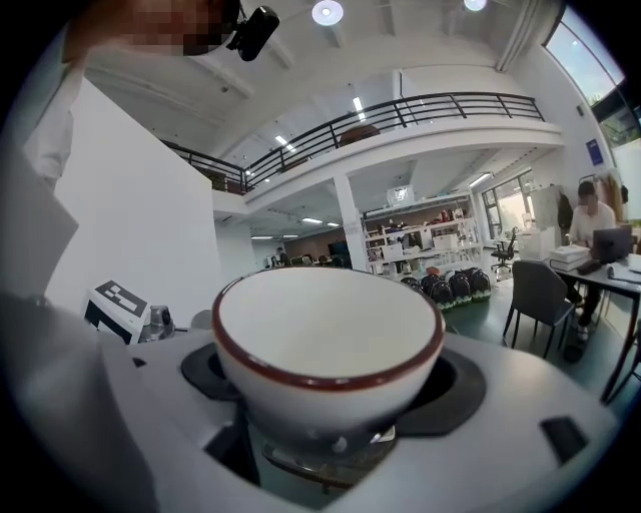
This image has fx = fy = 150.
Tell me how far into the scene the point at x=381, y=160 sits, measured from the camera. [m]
2.180
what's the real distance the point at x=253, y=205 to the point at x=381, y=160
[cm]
290.4
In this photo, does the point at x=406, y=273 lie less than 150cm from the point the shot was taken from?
no
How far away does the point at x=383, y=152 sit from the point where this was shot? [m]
2.143
